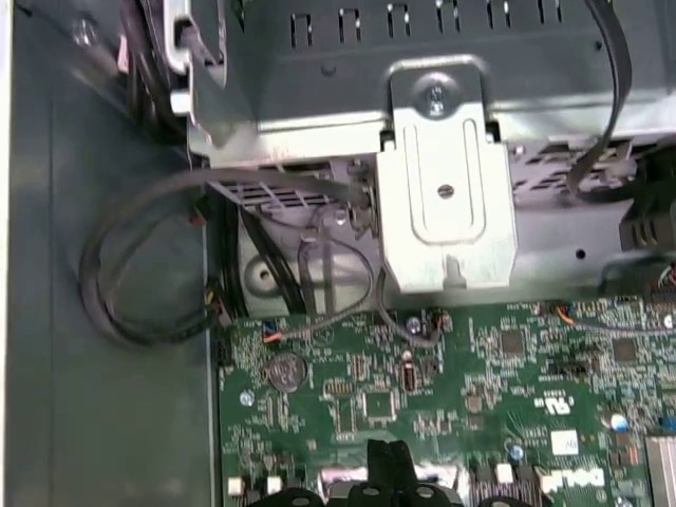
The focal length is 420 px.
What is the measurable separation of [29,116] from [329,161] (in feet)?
0.317

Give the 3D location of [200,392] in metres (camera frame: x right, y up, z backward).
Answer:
(-0.072, -0.069, -0.216)

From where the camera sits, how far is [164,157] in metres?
0.191

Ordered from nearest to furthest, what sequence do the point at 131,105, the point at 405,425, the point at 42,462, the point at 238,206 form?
the point at 42,462
the point at 131,105
the point at 405,425
the point at 238,206

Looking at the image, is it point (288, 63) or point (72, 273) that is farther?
point (288, 63)

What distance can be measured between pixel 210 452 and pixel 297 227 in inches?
5.25

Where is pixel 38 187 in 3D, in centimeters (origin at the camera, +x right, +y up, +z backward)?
(-8.5, 2.0, -11.7)

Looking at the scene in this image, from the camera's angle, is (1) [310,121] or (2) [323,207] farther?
(2) [323,207]

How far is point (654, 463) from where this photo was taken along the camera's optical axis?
0.690 ft

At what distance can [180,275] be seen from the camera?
7.89 inches

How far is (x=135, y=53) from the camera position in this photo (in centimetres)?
13.6

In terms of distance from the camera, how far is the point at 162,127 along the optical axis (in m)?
0.165

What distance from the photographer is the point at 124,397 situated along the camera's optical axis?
0.491 feet

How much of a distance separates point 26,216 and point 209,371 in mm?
136

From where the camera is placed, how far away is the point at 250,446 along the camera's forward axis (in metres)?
0.229

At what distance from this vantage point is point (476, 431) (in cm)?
22.2

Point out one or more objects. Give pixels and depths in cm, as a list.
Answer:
- motherboard [475, 370]: 22.5 cm
